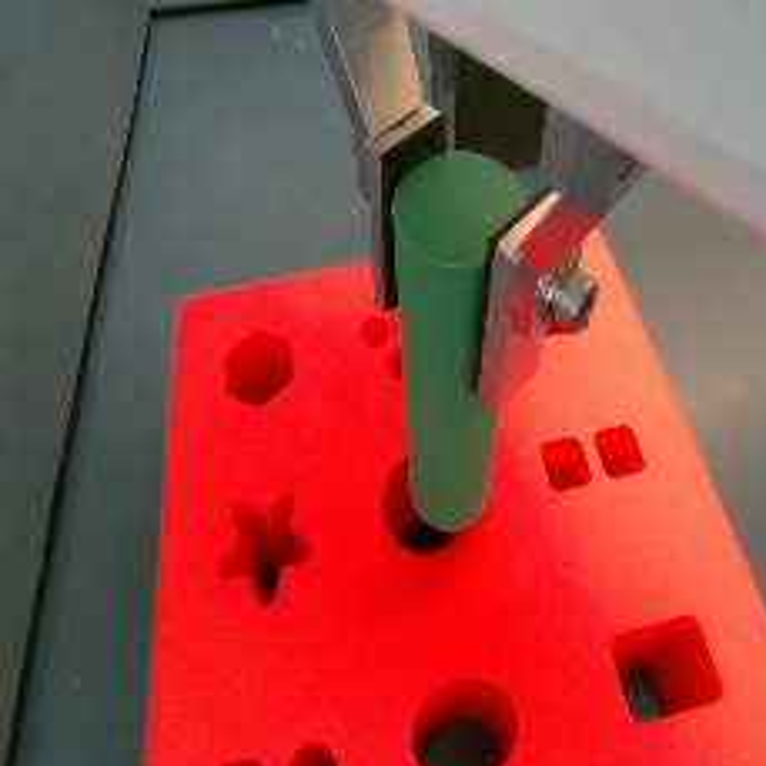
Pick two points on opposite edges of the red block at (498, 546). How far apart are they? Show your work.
Actual span ≈ 23.0 cm
Edges: (165, 546), (737, 546)
Span in the image = 737 − 165 = 572 px
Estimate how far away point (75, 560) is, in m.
0.26
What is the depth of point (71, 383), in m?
0.30
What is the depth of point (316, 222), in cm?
37.1
